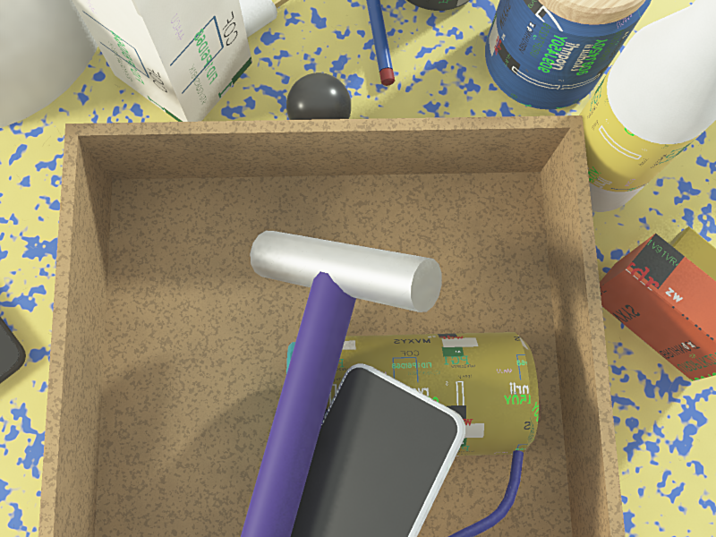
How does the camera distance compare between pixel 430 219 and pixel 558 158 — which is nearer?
pixel 558 158

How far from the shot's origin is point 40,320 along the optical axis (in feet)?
1.670

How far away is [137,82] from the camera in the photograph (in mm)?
526

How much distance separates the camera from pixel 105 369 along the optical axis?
0.500 m

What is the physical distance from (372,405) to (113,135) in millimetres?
214

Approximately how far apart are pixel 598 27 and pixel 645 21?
0.144 m

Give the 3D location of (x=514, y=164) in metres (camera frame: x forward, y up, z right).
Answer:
(0.523, 0.068, 0.102)

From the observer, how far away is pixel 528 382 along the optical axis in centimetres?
43.3

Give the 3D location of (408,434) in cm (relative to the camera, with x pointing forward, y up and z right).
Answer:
(40.3, -8.3, 2.5)

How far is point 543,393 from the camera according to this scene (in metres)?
0.502

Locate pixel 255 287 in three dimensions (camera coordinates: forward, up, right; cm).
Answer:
(51.4, -1.2, -6.6)

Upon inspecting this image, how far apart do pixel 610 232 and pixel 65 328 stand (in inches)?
13.57

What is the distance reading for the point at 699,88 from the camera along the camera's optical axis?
380 mm

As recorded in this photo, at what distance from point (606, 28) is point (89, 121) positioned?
1.102ft

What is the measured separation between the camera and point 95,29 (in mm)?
482

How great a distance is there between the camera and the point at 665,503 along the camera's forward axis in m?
0.490

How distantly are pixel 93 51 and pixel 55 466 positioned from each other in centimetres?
28.8

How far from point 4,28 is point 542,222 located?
13.70 inches

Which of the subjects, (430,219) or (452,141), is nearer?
(452,141)

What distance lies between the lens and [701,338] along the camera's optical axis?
0.452 metres
